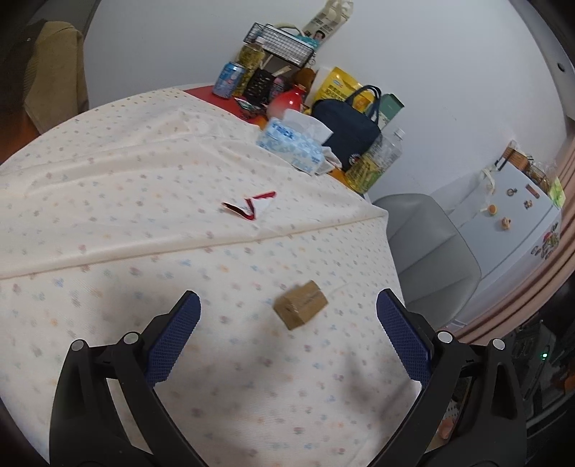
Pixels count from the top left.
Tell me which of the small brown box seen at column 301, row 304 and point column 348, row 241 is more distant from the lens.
Point column 348, row 241.
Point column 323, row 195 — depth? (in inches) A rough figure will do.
16 inches.
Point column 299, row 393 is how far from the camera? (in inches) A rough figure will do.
6 inches.
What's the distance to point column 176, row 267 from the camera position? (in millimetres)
180 millimetres.
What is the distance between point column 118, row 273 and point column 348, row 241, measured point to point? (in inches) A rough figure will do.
14 inches.
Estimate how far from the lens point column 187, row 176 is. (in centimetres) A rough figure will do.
26 centimetres.
